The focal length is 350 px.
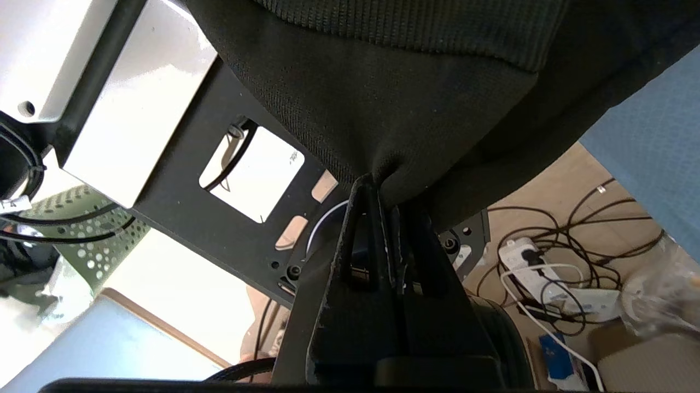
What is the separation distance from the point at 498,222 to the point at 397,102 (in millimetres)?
814

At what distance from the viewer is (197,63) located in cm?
18.8

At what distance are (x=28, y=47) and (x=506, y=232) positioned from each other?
2.901 ft

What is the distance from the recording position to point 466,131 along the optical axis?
12.1cm

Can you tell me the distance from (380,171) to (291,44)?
5.7 centimetres

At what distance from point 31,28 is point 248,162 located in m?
0.125

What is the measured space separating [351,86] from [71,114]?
0.598 ft

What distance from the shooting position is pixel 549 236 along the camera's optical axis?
2.742 feet

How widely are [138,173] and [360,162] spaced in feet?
0.505

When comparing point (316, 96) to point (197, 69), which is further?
point (197, 69)

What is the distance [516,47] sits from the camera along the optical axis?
4.43 inches

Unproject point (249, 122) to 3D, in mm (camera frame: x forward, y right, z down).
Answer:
(200, -58, -43)

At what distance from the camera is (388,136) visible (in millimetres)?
128

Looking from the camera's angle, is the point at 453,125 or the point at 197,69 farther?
the point at 197,69

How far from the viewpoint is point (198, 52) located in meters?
0.187

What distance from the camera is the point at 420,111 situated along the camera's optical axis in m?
0.122

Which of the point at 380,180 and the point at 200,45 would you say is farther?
the point at 200,45

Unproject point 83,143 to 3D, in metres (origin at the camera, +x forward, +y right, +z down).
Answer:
(0.210, -0.161, -0.032)

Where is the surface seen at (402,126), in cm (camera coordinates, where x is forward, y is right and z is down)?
(12.4, 1.8, -2.5)

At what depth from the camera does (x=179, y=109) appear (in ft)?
0.651

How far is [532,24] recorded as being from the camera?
11.1 cm
